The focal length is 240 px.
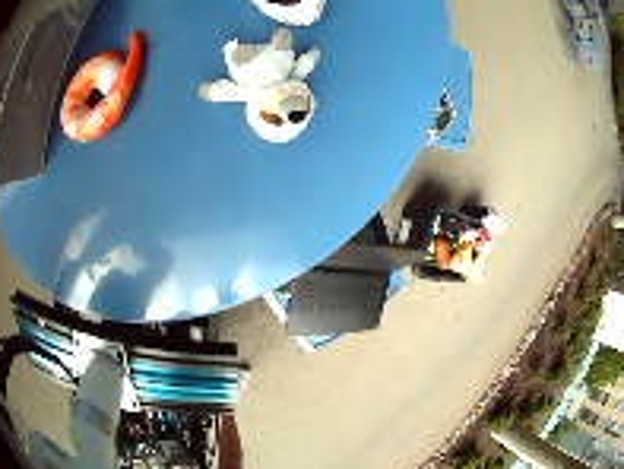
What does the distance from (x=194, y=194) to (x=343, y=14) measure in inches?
14.61

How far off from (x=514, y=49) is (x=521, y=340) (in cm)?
413.3

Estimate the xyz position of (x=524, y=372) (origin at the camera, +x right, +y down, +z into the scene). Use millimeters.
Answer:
(3511, 2603, 2695)

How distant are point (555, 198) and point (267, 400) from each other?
372.9cm

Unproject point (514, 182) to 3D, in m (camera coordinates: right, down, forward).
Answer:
(1.799, -0.475, 1.579)

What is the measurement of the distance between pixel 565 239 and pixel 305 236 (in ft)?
14.165

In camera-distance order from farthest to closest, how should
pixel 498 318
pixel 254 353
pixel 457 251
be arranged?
1. pixel 498 318
2. pixel 254 353
3. pixel 457 251

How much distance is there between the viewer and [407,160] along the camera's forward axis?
1.366ft

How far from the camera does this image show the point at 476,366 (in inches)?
88.14

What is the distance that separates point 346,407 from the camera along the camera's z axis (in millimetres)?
1662

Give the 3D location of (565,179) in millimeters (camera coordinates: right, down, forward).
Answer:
(3247, -726, 1864)

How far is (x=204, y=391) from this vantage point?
459 mm

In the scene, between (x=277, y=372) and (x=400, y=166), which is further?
(x=277, y=372)

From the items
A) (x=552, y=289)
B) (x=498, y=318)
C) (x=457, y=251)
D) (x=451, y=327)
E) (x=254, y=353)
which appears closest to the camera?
(x=457, y=251)

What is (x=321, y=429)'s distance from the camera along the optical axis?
5.440ft

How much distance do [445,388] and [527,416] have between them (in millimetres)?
3217

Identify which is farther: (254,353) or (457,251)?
(254,353)

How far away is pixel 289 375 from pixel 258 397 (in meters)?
0.273

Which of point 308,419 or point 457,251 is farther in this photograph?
point 308,419

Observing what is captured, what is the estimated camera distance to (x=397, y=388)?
5.906ft

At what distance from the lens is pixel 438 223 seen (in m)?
1.102

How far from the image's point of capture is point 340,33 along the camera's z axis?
0.314 m

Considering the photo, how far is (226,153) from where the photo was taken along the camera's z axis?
0.331 meters
